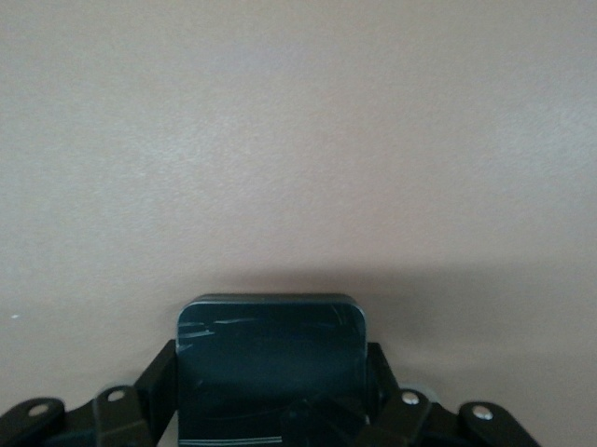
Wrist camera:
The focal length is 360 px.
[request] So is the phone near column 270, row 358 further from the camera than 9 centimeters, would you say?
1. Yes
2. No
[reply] 1.
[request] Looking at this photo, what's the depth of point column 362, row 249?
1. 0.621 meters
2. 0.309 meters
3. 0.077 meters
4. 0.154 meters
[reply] 4.
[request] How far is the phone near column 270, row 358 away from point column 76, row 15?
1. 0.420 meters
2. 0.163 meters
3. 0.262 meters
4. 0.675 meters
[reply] 2.
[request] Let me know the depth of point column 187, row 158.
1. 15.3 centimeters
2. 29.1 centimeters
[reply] 1.
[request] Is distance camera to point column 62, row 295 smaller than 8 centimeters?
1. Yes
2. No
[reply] 2.
